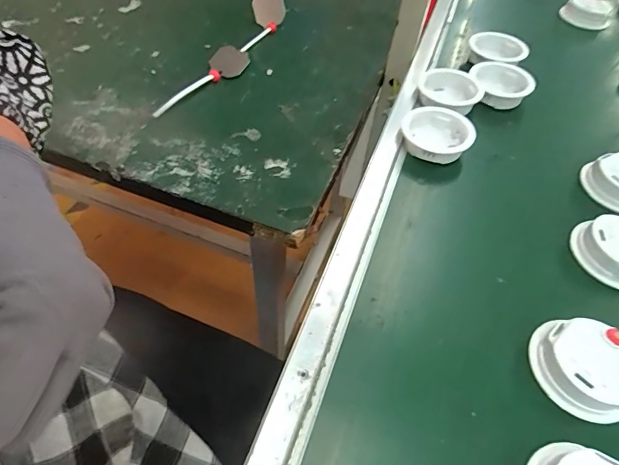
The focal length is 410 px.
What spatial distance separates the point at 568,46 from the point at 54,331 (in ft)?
2.38

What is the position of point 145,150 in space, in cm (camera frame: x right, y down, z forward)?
(-17.6, -8.8, 43.9)

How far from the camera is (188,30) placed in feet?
1.96

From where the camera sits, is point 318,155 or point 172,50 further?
point 172,50

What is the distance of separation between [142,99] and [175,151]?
0.343ft

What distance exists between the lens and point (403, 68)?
0.53 metres

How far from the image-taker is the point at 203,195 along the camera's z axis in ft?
1.34

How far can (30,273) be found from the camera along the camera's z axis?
14.6 centimetres

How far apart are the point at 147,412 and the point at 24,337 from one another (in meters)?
0.26

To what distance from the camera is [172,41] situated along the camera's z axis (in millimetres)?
578

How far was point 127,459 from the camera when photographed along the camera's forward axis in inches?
13.66

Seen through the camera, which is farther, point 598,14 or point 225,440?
point 598,14

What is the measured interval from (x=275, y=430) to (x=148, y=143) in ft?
1.09

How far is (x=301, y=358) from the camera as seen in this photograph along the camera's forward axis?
0.28 metres

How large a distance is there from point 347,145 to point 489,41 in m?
0.26

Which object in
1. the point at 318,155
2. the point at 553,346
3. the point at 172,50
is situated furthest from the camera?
the point at 172,50

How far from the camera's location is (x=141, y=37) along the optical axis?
57.7cm

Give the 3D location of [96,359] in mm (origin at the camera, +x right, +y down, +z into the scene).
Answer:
(-181, 108, 346)

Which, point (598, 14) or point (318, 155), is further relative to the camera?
point (598, 14)

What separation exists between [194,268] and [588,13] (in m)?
1.10

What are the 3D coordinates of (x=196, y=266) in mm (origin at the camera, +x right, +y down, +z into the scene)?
(-348, 103, 1260)

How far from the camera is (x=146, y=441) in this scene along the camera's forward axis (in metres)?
0.36

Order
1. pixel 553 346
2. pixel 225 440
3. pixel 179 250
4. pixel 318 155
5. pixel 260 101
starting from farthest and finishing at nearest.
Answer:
1. pixel 179 250
2. pixel 260 101
3. pixel 318 155
4. pixel 225 440
5. pixel 553 346
